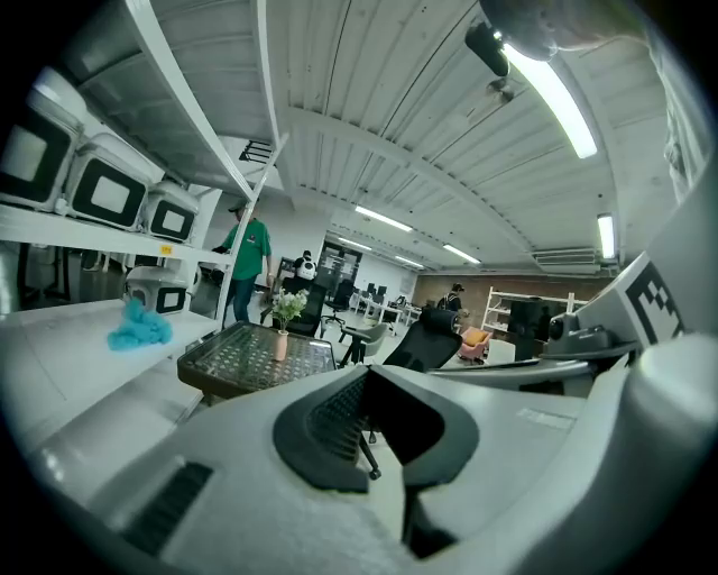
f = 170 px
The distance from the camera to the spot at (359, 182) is 2.87 meters.
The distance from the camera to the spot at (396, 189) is 2.78 meters.
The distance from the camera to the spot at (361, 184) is 2.92 meters.
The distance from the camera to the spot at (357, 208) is 3.03 meters.
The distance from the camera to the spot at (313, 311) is 1.73 meters.
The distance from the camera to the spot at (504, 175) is 1.61 meters.
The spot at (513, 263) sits 3.75 meters from the camera.
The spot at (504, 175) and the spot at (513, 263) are 3.23 meters apart.
